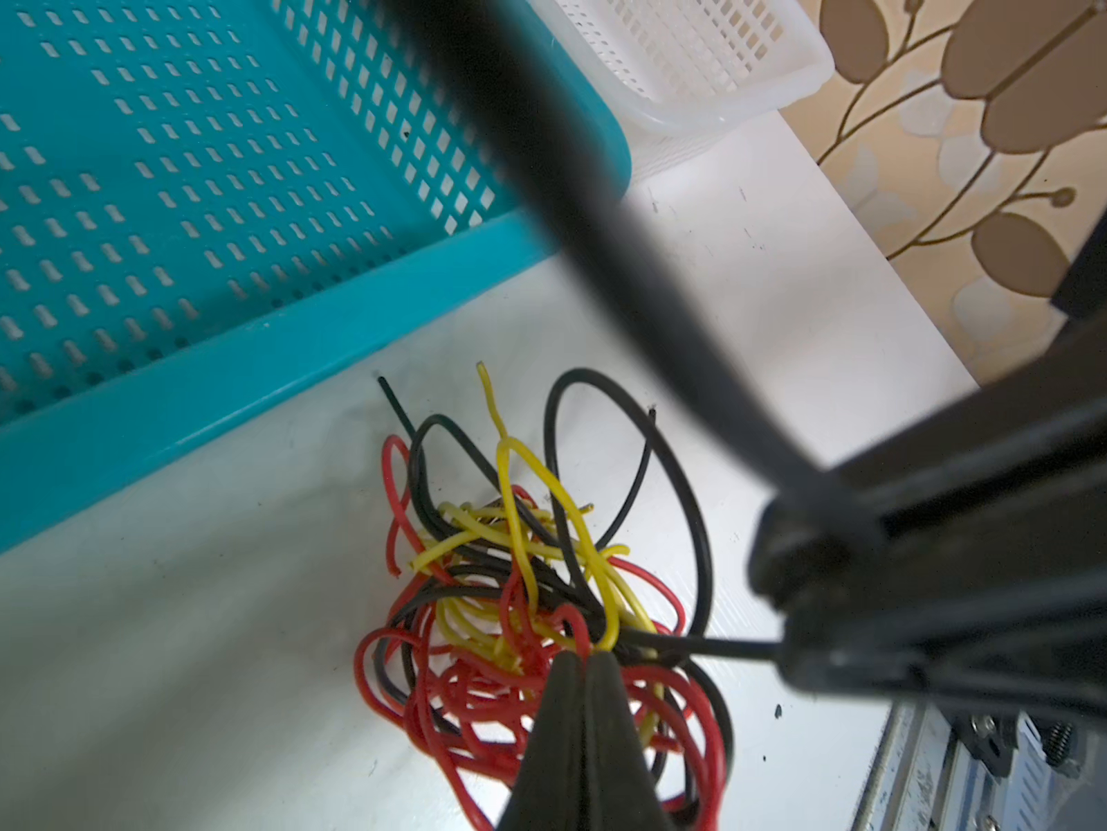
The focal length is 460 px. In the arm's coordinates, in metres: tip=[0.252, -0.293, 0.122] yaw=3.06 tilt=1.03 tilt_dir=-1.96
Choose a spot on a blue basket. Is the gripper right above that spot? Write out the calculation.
Blue basket: at (214, 194)
Where the gripper would land: (517, 682)
Offset right in the image ≈ -0.129 m
Offset up in the image ≈ 0.176 m
Image right, in the arm's axes = (cos(yaw), sin(yaw)) = (cos(3.06), sin(3.06)) = (-0.997, 0.082)
Image up, in the arm's axes = (-sin(yaw), cos(yaw)) = (-0.082, -0.997)
Move = offset right × image right + offset up × image up = -0.129 × (-0.997, 0.082) + 0.176 × (-0.082, -0.997) = (0.114, -0.186) m
Target = tip + move = (0.252, -0.293) + (0.114, -0.186) = (0.366, -0.479) m
Distance to move = √(0.114² + (-0.186)²) = 0.218 m
Lined up (within 0.02 m)? 0.218 ≥ 0.02, so no
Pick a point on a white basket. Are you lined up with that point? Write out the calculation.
White basket: at (690, 64)
Where the gripper would land: (517, 682)
Offset right in the image ≈ 0.124 m
Offset up in the image ≈ 0.411 m
Image right, in the arm's axes = (cos(yaw), sin(yaw)) = (cos(3.06), sin(3.06)) = (-0.997, 0.082)
Image up, in the arm's axes = (-sin(yaw), cos(yaw)) = (-0.082, -0.997)
Move = offset right × image right + offset up × image up = 0.124 × (-0.997, 0.082) + 0.411 × (-0.082, -0.997) = (-0.157, -0.400) m
Target = tip + move = (0.252, -0.293) + (-0.157, -0.400) = (0.095, -0.693) m
Distance to move = √((-0.157)² + (-0.400)²) = 0.430 m
Lined up (within 0.02 m)? 0.430 ≥ 0.02, so no
